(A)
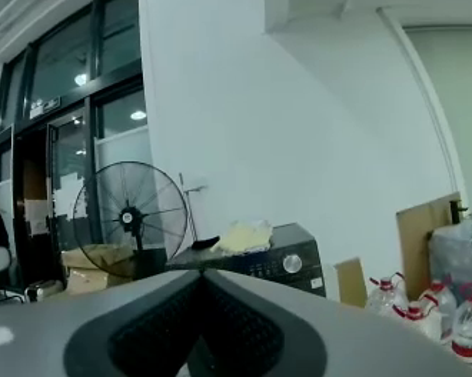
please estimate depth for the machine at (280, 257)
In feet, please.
Estimated at 2.5ft.
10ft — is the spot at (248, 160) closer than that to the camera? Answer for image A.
yes
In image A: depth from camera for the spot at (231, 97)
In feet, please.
5.2ft from the camera.
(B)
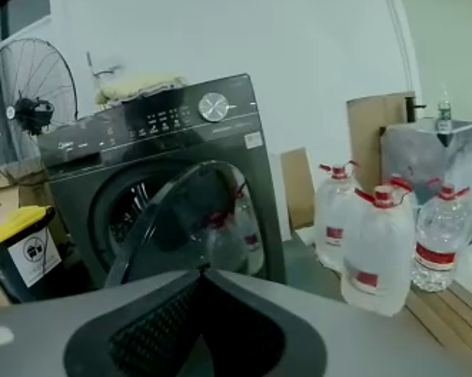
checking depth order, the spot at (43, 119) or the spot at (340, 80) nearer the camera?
The spot at (43, 119), I think.
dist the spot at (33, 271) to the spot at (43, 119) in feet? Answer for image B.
Around 2.6ft, point to point.
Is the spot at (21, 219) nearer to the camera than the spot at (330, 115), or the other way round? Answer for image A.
I'd say the spot at (330, 115).
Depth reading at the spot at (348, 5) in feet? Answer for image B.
The spot at (348, 5) sits about 3.5ft away.
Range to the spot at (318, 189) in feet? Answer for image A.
Approximately 4.9ft.
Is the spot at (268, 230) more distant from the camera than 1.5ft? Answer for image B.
yes
